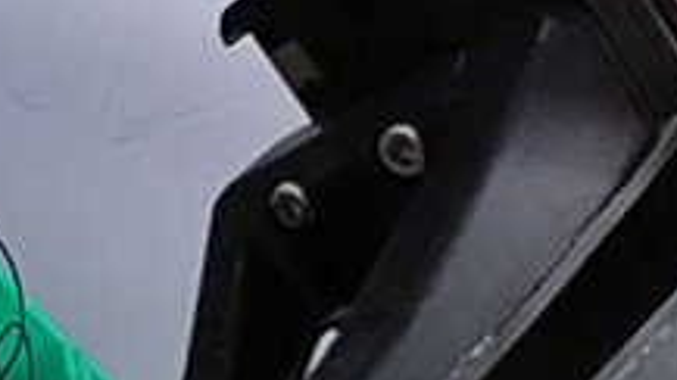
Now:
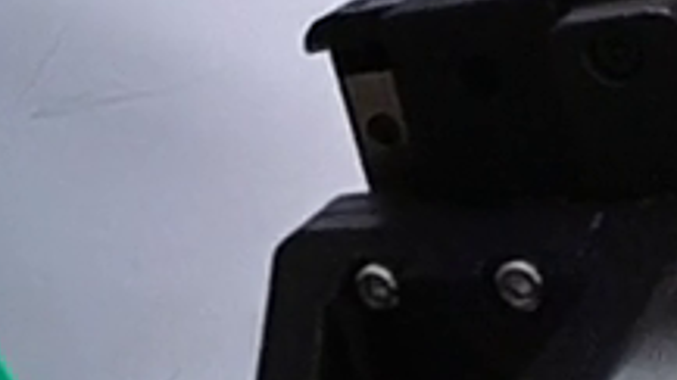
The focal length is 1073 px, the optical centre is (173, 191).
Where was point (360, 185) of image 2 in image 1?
hidden
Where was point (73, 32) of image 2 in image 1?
[136, 54]
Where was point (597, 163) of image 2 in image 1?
moved
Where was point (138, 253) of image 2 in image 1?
hidden
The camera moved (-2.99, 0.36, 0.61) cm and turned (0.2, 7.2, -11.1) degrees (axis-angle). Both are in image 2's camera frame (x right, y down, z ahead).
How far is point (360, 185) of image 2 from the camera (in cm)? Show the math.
Same point in image 1: hidden, so can't triangulate
Depth by eye ≈ 71.7 cm
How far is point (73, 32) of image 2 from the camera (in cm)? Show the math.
Same point in image 1: (136, 54)
Lens distortion: small
With the camera's turn undone = (136, 54) rotated by (-0.2, -7.2, 11.1) degrees = (28, 39)
Disparity in x = 28 - 73 = -45 px
Pixels from centre = 28 - 173 = -145 px
Depth = (focal length · move right - pixels from centre · move ahead) / disparity = (1073 · (-2.99) - (-145) · 0.61) / (-45) = (-3208.27 - (-88.45)) / (-45) = -3119.82 / (-45) = 69.3 cm
